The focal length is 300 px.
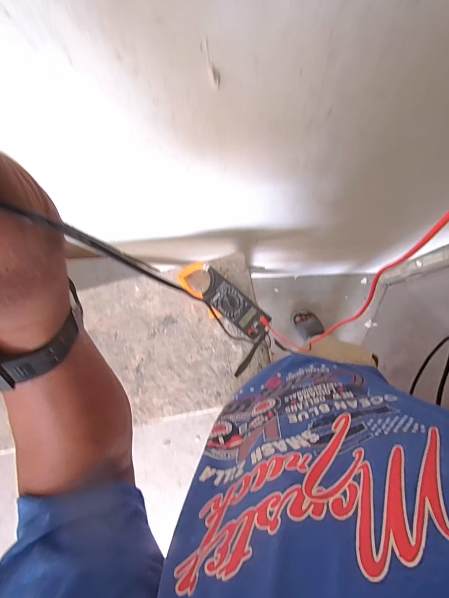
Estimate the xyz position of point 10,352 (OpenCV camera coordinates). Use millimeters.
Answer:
(-104, 26, 148)

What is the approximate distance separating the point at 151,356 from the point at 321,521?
1.857ft

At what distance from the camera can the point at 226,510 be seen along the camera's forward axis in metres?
0.252

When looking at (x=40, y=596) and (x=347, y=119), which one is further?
(x=347, y=119)

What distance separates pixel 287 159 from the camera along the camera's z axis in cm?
41.6

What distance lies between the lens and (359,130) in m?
0.360

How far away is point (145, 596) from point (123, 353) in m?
0.565

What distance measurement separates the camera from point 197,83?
0.279 meters

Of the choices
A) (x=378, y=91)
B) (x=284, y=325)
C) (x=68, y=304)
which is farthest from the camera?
(x=284, y=325)

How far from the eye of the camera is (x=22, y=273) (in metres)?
0.101

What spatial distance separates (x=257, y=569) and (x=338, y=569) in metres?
0.049

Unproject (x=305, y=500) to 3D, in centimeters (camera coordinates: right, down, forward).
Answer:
(6.0, 15.0, 22.6)

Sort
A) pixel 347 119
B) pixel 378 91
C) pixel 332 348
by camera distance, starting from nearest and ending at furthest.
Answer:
pixel 378 91
pixel 347 119
pixel 332 348

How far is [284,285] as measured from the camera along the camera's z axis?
1486 millimetres

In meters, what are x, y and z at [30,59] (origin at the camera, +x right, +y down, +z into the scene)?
(-0.156, -0.193, 0.245)

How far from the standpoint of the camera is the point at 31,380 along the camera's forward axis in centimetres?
16.9

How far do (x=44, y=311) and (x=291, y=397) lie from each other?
330mm

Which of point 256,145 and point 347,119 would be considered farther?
point 256,145

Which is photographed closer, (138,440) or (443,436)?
(443,436)

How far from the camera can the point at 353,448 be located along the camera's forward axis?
27.7cm

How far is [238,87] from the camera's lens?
287 mm

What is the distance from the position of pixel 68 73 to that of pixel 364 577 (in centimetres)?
42.1

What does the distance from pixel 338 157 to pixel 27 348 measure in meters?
0.427
